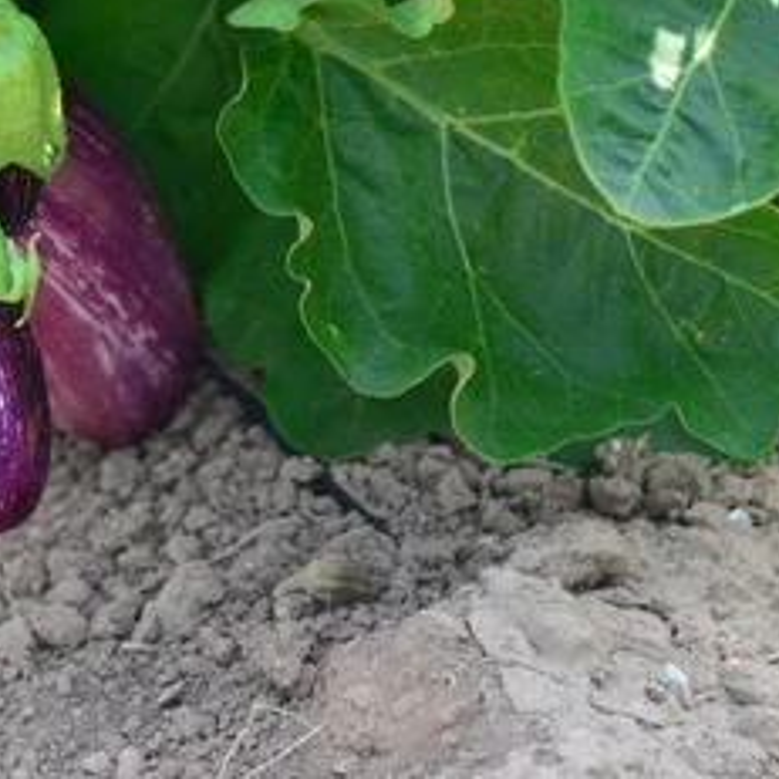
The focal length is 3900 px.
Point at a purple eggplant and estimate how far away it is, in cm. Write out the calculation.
Location: (109, 288)
Edges: (72, 85), (129, 443)
Size in pixels = √((129 - 72)² + (443 - 85)²) = 363 px
Physical size ≈ 11.3 cm
Distance from the camera = focal length · physical size / size in pixels = 3900 · 11.3 / 363 = 121.4 cm
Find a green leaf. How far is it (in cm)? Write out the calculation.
Location: (500, 231)
Edges: (257, 48), (777, 426)
Size in pixels = √((777 - 257)² + (426 - 48)²) = 643 px
Physical size ≈ 19.2 cm
Distance from the camera = focal length · physical size / size in pixels = 3900 · 19.2 / 643 = 116.5 cm
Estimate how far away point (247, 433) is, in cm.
125.0
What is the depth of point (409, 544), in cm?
117.8
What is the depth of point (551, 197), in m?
1.162
